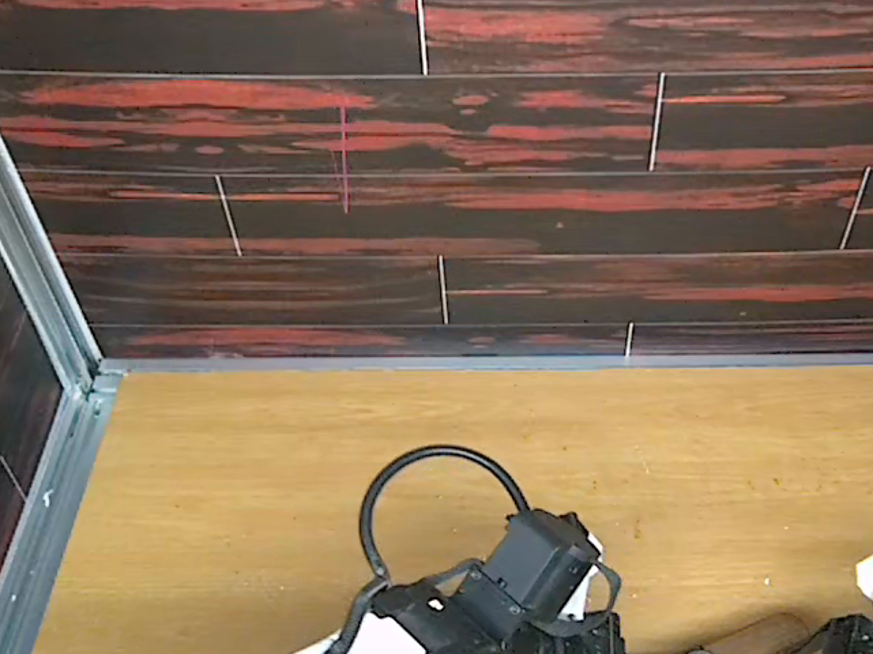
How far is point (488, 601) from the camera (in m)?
0.658
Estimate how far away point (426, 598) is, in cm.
63.2
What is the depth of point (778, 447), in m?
1.143
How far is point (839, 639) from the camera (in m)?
0.789
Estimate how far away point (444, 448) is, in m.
0.816
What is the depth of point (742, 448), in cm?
114.3
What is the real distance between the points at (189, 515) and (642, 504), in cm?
49.7
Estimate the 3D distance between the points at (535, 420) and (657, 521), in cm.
19.8
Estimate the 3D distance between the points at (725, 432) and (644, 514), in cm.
15.9
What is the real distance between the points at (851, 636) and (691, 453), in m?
0.409
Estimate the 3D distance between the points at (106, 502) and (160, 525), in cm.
7.4
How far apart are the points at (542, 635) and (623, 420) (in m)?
0.510
